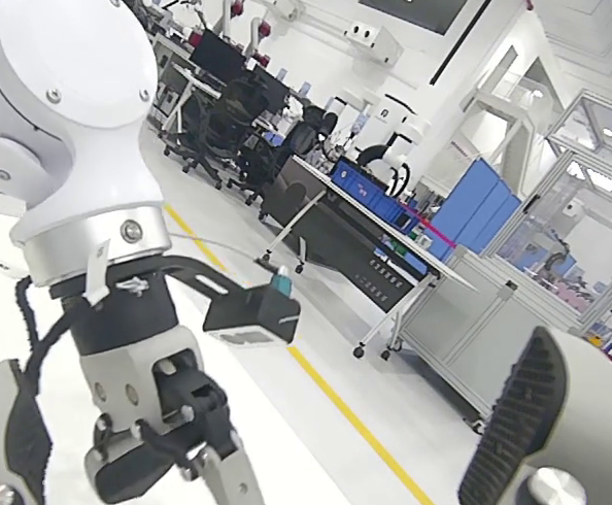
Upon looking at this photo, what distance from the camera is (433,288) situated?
3360 millimetres

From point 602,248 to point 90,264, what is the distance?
3.593 m

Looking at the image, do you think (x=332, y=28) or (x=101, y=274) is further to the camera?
(x=332, y=28)

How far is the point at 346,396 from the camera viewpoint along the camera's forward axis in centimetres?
242.0

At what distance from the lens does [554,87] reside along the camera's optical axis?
6828mm

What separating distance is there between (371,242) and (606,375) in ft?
11.045

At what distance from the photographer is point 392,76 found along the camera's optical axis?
6.647 m

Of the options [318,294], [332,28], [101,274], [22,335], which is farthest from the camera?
[332,28]

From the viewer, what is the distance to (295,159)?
420.4 centimetres

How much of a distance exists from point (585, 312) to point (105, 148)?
313.1cm

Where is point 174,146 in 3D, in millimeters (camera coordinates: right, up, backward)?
(-1205, 988, -4744)

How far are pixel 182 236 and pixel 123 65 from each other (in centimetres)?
291.9

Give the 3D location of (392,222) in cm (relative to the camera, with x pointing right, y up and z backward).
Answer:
(56.6, 18.2, -336.4)

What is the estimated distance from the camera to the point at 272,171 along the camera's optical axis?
4.870 meters

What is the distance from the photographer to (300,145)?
4.916 metres

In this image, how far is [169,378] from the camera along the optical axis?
0.237 meters

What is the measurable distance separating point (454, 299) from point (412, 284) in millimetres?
318

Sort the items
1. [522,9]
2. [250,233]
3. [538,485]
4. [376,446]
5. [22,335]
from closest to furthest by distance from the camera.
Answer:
[538,485] → [22,335] → [376,446] → [250,233] → [522,9]

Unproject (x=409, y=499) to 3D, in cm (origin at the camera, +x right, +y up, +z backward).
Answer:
(43.3, -98.1, -191.0)

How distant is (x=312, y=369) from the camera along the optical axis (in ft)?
8.133

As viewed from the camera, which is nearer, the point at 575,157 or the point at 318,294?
the point at 575,157

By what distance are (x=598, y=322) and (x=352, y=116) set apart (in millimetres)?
3245

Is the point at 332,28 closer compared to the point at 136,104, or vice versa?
the point at 136,104
